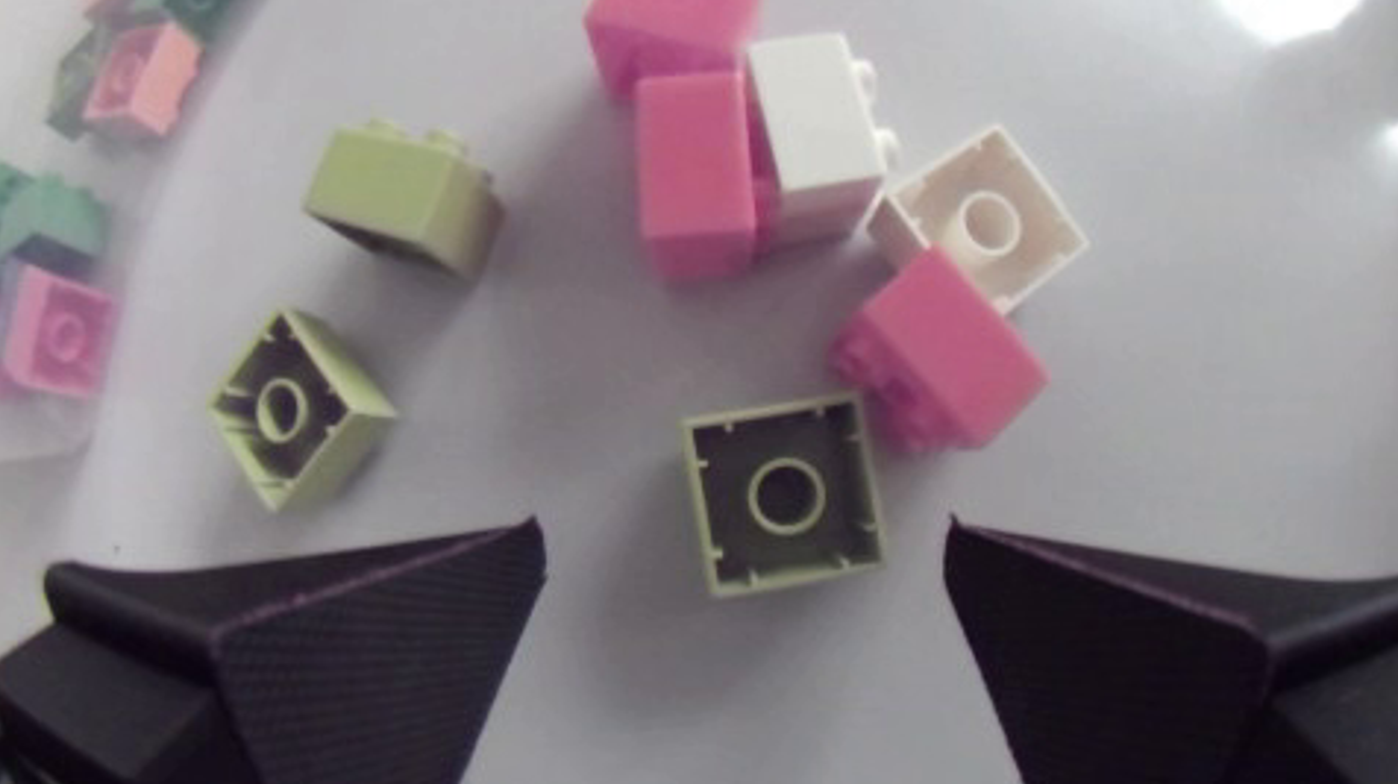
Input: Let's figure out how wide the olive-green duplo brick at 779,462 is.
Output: 1.2 inches.
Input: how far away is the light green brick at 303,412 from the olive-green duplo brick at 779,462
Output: 3.8 inches.
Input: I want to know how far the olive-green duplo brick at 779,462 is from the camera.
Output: 4.5 inches.
